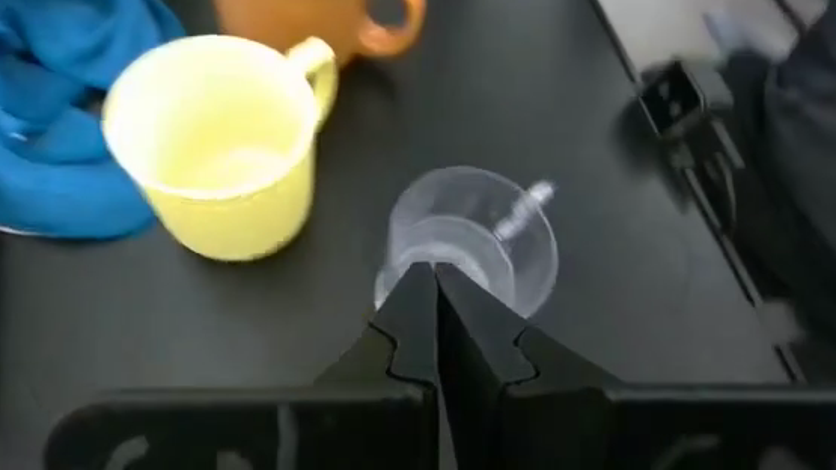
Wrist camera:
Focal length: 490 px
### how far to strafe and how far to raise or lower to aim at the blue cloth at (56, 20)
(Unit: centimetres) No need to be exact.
22 to the left, 6 up

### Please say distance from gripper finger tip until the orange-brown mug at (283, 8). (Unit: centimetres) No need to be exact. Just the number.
22

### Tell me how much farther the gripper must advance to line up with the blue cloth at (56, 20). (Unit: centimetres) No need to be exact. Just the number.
23

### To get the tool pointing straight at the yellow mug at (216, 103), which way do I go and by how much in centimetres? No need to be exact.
10 to the left, 2 up

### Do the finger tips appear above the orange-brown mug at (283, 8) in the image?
no

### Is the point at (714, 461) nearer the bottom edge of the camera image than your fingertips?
yes

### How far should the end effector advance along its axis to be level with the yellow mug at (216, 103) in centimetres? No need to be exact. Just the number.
15

